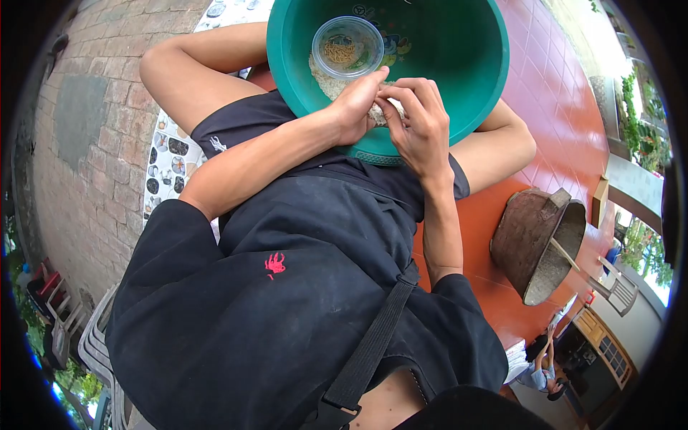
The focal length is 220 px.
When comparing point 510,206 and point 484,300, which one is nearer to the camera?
point 510,206

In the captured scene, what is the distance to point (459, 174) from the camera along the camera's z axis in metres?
0.357

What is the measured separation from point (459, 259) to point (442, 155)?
21.9 cm

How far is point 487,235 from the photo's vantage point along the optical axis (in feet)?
1.878

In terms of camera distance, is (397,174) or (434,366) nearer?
(434,366)

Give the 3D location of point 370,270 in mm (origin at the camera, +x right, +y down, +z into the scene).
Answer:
(38, 75, 286)

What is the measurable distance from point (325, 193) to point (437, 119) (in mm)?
162

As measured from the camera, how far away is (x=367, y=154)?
0.313 meters

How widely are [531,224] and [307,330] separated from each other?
59.7 centimetres

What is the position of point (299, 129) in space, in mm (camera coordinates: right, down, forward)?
(-50, -99, 241)

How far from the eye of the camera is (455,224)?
333 millimetres

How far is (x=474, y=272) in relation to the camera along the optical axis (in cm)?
63.2

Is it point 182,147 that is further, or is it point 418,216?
point 182,147

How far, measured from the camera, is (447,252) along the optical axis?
1.152 ft

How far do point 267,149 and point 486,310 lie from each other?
1069mm

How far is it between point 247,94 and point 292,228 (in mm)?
232

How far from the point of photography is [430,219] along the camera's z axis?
0.331 meters

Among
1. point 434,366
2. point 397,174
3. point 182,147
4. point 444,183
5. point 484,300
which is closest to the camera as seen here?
point 434,366

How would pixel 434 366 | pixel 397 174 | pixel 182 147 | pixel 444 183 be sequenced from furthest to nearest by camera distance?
1. pixel 182 147
2. pixel 397 174
3. pixel 444 183
4. pixel 434 366

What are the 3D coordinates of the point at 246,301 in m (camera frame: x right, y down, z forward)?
(-0.075, 0.069, 0.151)

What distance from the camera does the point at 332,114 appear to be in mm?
238

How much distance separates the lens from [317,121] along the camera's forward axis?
24.0 centimetres

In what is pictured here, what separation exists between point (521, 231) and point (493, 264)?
0.199 m
